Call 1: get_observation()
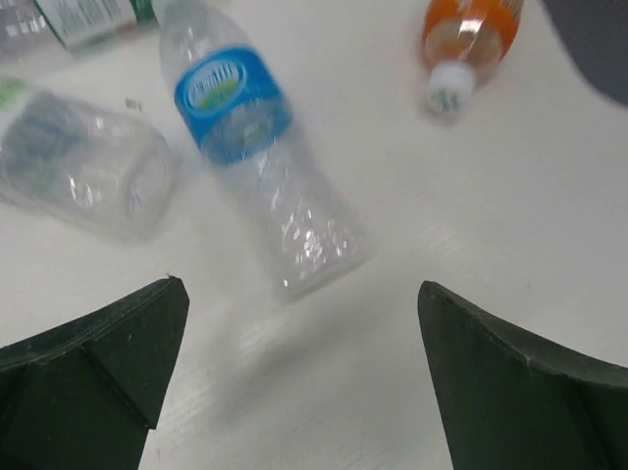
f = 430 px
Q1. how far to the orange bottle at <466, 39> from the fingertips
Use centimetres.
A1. about 22.6 centimetres

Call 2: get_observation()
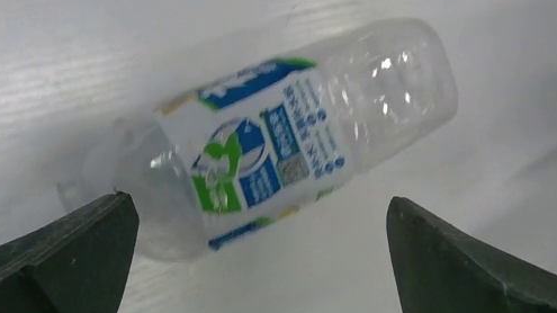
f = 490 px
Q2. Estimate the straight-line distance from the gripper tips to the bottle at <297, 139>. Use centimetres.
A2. about 5.5 centimetres

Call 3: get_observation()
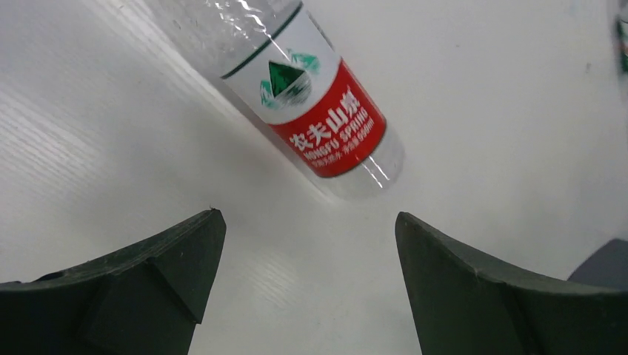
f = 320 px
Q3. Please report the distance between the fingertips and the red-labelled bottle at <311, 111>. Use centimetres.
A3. about 6.6 centimetres

